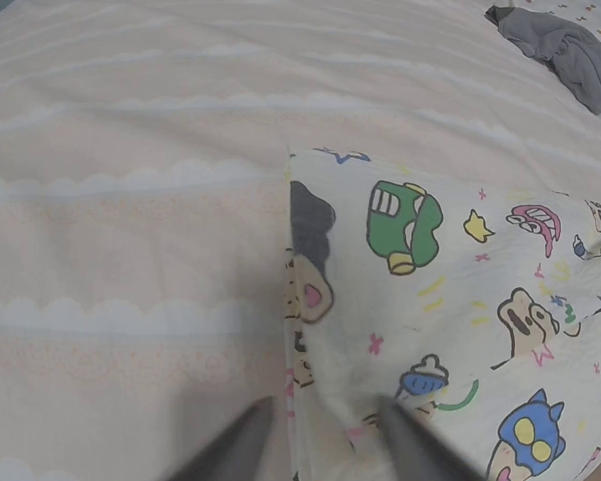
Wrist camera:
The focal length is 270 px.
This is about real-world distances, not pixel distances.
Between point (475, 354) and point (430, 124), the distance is 17.5 centimetres.
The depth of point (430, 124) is 19.6 centimetres.
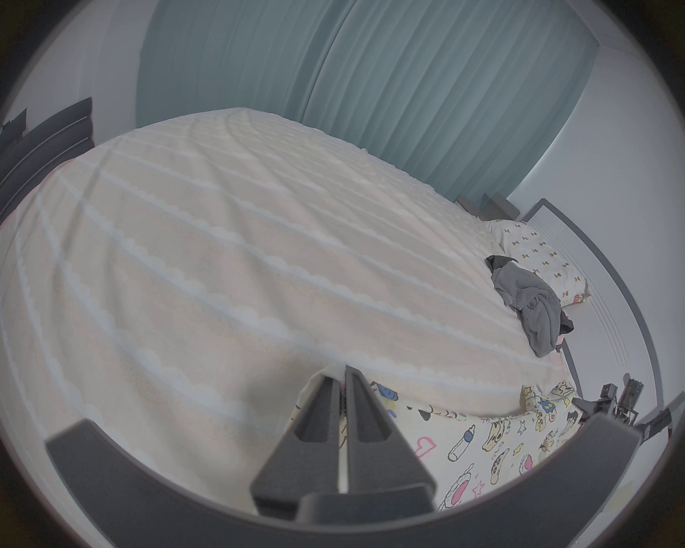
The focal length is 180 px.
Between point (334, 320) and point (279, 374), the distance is 7.7 centimetres.
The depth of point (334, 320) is 19.1 centimetres.
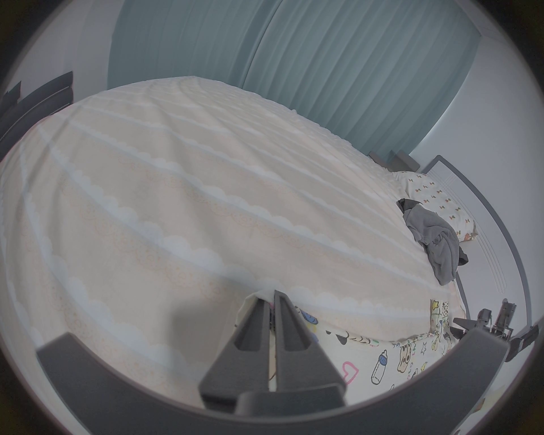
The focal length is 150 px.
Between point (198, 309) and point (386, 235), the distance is 35.1 centimetres.
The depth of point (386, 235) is 26.5 centimetres.
